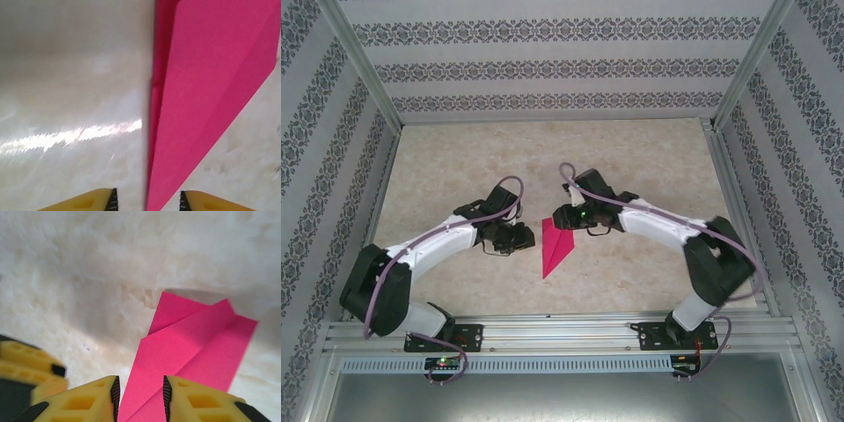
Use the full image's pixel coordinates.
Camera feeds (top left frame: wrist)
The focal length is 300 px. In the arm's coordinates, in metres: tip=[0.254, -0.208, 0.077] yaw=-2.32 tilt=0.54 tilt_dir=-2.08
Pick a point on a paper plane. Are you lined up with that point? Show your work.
Paper plane: at (221, 53)
Going straight down, the gripper lands at: (83, 126)
Gap right in the picture: about 0.080 m
Gap up in the picture: about 0.030 m
Picture right, in the arm's axes = (cos(yaw), sin(yaw)) = (cos(-2.32), sin(-2.32)) = (-0.681, -0.732)
Picture up, in the arm's axes = (-sin(yaw), cos(yaw)) = (0.732, -0.681)
Move = gap right * picture right + gap up * picture up = 0.080 * (-0.681, -0.732) + 0.030 * (0.732, -0.681) = (-0.033, -0.079) m
Goal = tip + move = (0.254, -0.208) + (-0.033, -0.079) = (0.221, -0.287) m
Length of the move = sqrt((-0.033)^2 + (-0.079)^2) = 0.086 m
Lined up (within 0.02 m)? 0.086 >= 0.02, so no
